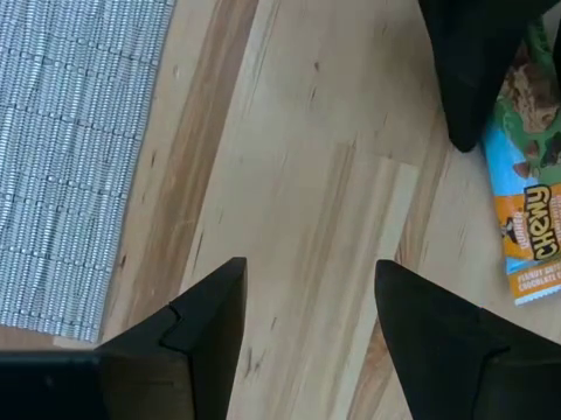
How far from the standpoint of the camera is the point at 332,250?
0.170 meters

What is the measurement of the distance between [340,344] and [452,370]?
110mm

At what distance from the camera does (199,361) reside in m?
0.061

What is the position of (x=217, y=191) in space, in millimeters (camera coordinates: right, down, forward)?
(-27, -8, 161)

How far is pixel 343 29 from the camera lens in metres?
0.163

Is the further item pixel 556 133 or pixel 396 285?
pixel 556 133

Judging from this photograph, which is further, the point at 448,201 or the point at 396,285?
the point at 448,201

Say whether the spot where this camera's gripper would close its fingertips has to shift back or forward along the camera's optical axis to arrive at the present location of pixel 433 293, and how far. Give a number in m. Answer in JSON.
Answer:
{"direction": "back", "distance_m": 0.027}

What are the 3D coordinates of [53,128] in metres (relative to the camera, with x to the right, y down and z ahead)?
(-0.091, -0.033, 0.151)

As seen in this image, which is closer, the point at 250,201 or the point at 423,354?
the point at 423,354

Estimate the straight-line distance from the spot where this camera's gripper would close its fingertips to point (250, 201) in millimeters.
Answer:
64

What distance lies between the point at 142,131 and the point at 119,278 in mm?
62

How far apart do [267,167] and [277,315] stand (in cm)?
6.6

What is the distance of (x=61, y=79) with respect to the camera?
0.150m

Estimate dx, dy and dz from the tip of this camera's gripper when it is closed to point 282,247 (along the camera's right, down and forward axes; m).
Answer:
(-0.010, -0.003, 0.057)

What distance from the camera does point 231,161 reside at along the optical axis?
0.161 m

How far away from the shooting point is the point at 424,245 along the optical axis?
17.5 centimetres

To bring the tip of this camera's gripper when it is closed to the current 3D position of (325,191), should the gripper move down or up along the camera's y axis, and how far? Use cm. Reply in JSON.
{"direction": "up", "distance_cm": 2.8}

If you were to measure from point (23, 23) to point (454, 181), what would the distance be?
0.192 metres

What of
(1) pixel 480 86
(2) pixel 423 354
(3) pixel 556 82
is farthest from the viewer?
(3) pixel 556 82

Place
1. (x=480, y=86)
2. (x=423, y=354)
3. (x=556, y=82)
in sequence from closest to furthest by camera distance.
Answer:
(x=423, y=354) → (x=480, y=86) → (x=556, y=82)

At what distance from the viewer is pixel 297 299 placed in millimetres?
169

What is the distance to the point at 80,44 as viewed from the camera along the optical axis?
0.150 meters

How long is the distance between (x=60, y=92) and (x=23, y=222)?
0.054 meters

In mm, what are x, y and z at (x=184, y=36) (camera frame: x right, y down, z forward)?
(-39, -71, 155)

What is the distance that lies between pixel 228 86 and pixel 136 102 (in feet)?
0.125

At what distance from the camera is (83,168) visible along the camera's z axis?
0.505 ft
